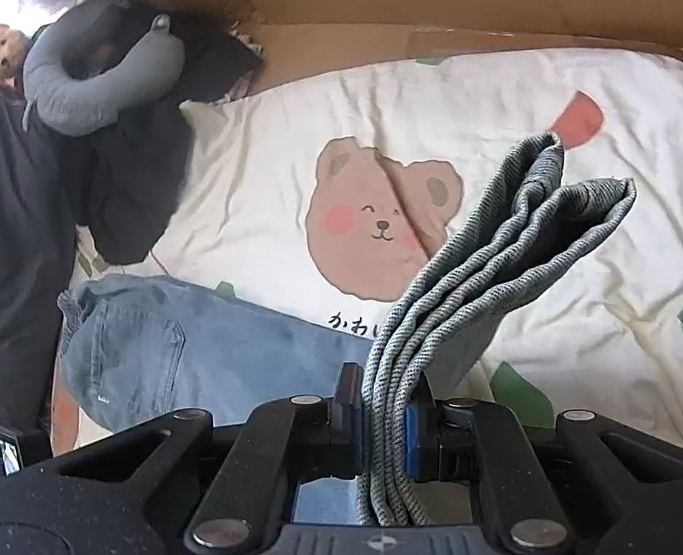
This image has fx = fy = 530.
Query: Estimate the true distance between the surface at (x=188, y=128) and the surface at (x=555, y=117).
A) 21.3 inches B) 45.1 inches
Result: A)
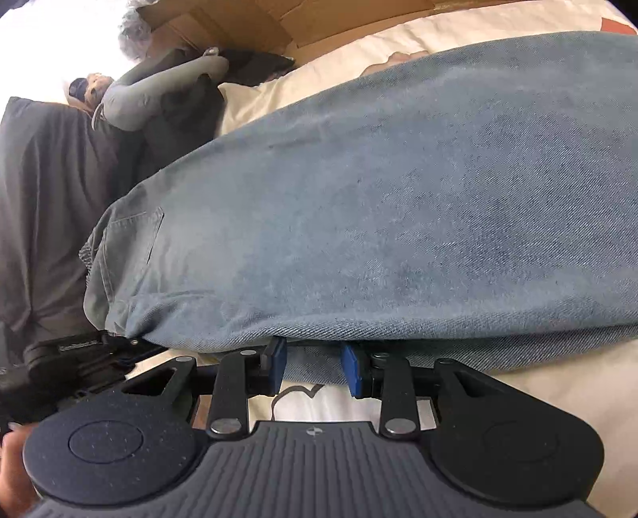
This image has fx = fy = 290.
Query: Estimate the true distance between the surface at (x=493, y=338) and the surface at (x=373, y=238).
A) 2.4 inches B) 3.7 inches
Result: B)
